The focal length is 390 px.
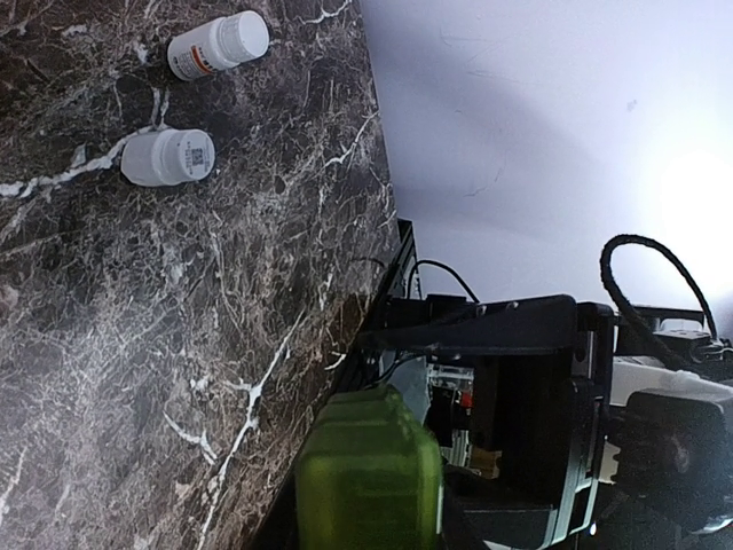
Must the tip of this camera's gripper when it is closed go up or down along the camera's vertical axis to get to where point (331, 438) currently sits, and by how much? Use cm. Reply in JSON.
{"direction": "up", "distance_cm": 2.4}

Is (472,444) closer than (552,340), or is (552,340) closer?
(552,340)

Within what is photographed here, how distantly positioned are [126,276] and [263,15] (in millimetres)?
242

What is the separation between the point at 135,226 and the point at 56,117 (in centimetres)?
7.7

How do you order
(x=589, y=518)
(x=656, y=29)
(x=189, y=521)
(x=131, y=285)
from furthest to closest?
(x=656, y=29) > (x=189, y=521) > (x=131, y=285) > (x=589, y=518)

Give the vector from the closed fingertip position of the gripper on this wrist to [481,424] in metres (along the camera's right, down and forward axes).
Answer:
(0.057, 0.017, 0.080)

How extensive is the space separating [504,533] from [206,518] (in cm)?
23.5

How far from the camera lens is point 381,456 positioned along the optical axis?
60 mm

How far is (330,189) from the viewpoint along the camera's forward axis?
1.382 ft

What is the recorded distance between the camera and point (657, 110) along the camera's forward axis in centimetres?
44.8

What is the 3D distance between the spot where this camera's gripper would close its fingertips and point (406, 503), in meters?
0.039

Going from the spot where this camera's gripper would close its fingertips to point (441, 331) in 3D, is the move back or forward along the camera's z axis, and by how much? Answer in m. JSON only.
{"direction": "forward", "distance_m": 0.044}

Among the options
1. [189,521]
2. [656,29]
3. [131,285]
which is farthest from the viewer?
[656,29]

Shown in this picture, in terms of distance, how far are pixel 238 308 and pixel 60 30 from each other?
0.225 m

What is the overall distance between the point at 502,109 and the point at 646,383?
536 mm

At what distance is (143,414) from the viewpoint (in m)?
0.204

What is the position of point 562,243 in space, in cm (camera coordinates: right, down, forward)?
(38.7, -6.2, 66.7)

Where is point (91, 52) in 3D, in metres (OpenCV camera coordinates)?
(-0.138, -0.117, 0.149)

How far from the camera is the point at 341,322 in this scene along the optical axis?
47.0cm

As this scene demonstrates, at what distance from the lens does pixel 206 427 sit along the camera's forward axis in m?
0.257

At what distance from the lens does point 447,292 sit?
2.685 ft

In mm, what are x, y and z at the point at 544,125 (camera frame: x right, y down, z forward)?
(297, -238, 542)

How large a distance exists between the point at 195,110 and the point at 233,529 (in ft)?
1.085

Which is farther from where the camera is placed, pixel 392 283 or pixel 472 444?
pixel 392 283

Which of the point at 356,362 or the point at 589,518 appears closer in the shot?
the point at 589,518

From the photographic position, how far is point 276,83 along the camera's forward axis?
0.309 metres

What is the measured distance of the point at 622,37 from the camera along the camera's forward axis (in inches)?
16.02
